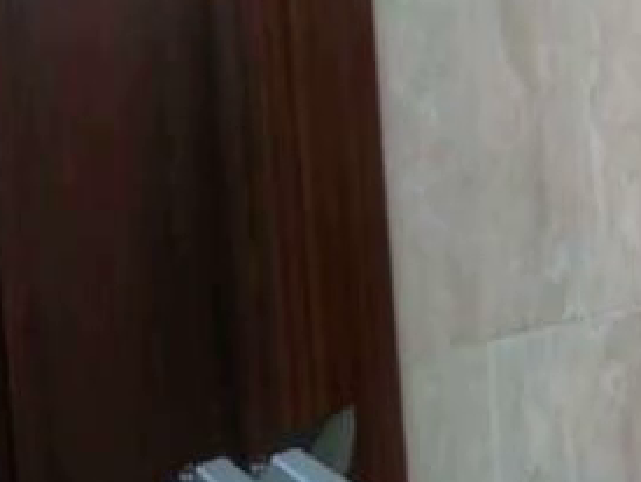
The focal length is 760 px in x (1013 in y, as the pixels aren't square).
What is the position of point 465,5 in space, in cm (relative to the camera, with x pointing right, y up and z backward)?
(8.0, 9.9, -41.6)

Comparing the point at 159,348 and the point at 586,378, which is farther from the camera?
the point at 159,348

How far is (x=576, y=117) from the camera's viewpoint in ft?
1.405

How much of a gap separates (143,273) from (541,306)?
0.235 m

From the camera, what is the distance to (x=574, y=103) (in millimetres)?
428

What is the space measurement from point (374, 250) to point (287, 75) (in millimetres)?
79

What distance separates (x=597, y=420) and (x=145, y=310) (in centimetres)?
27.3

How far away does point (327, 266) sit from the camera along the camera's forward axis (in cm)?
39.7

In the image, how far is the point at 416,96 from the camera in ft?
1.360

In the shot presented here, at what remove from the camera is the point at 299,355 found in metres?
0.401

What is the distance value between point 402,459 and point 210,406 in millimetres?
137

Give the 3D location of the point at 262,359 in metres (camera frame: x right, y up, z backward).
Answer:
(-0.028, -0.045, -0.416)

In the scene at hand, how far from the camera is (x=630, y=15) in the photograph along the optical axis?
43.1cm

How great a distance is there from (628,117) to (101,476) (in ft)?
1.145

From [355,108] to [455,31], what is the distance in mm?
71

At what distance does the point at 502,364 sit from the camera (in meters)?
0.428

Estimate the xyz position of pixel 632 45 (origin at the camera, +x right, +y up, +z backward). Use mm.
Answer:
(188, 89, -432)

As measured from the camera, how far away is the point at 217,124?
437 millimetres

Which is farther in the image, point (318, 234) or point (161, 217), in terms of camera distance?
point (161, 217)

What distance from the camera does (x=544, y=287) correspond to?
1.410ft

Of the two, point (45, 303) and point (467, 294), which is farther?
point (45, 303)
